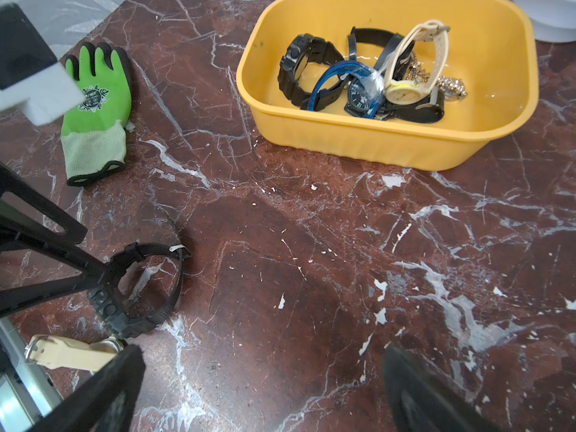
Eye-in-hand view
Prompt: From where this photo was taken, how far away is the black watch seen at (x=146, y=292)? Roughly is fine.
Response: about 23 cm

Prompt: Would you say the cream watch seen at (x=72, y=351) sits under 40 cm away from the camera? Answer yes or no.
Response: yes

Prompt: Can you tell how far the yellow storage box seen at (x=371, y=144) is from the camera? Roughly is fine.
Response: about 23 cm

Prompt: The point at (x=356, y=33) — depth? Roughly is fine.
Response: about 29 cm

